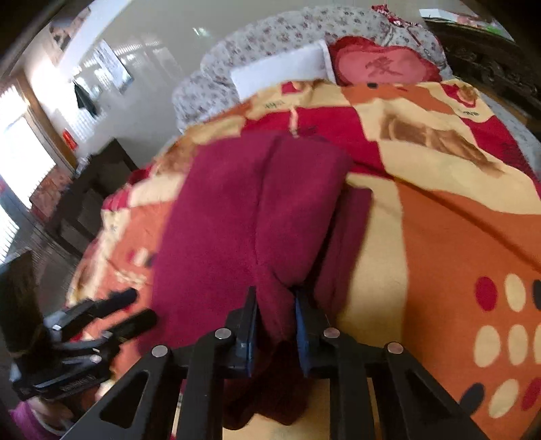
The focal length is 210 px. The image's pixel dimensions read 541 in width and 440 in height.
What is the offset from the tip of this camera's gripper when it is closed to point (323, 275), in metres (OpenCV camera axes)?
(0.036, -0.012, 0.015)

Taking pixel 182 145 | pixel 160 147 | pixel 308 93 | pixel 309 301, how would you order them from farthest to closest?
pixel 160 147
pixel 182 145
pixel 308 93
pixel 309 301

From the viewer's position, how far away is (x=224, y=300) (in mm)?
140

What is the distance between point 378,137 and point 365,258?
0.21 meters

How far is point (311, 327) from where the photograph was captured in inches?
3.24

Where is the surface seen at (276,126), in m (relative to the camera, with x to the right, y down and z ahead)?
(0.008, -0.235, 0.386)

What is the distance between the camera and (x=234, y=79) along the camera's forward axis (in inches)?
26.28

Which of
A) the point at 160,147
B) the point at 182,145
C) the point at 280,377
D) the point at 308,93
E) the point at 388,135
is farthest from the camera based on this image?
the point at 160,147

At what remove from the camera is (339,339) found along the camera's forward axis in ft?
0.24

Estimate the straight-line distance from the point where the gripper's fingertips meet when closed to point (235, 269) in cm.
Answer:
3.5

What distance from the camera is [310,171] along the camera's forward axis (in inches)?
5.76

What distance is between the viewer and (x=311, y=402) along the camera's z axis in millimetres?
120

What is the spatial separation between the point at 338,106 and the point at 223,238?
1.225 feet

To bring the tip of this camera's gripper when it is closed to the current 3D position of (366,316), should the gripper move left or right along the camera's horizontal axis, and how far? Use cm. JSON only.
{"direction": "right", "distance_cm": 7.4}

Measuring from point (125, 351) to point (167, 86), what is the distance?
4.828 ft

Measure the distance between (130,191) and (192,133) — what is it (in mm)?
218

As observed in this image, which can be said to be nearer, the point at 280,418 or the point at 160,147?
the point at 280,418

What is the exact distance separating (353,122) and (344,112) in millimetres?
51

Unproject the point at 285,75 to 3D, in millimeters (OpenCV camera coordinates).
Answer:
(50, -590, 575)

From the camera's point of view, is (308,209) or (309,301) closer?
(309,301)

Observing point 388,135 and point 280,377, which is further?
point 388,135

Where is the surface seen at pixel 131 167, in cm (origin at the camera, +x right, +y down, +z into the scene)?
(-131.9, -68.5, 154.5)

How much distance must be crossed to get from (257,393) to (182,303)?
95 mm

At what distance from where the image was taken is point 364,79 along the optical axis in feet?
1.63

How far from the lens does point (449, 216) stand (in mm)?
152

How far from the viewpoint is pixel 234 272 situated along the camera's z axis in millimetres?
146

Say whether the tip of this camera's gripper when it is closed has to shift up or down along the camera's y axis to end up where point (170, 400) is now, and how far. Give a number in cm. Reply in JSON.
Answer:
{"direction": "down", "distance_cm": 2.0}
